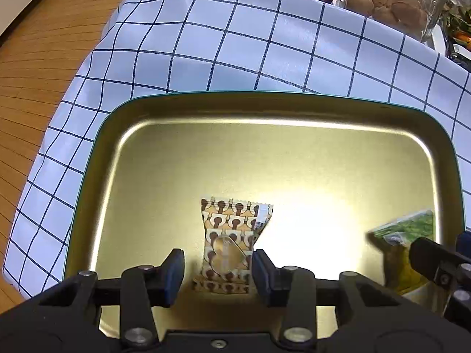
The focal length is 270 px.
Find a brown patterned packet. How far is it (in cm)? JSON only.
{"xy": [234, 223], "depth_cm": 19.0}
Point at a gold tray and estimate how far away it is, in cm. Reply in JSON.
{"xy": [340, 167], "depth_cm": 20.5}
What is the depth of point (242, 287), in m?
0.18
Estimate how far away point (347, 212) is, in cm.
19.5
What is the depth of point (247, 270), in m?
0.18
